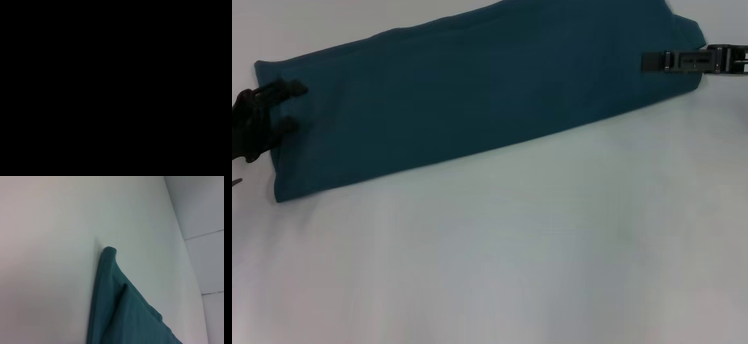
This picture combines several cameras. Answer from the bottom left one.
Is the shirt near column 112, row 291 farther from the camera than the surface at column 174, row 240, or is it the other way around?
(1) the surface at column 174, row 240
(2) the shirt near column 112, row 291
(1)
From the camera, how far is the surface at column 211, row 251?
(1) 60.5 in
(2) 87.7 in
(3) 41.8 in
(3)
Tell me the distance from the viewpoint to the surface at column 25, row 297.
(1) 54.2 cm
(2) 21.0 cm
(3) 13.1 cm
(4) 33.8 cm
(3)
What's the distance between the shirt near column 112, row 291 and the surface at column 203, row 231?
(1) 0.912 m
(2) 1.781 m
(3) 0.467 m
(1)
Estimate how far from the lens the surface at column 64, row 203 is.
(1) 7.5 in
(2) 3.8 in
(1)
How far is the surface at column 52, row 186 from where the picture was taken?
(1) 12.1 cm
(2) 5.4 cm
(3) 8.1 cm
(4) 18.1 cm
(4)
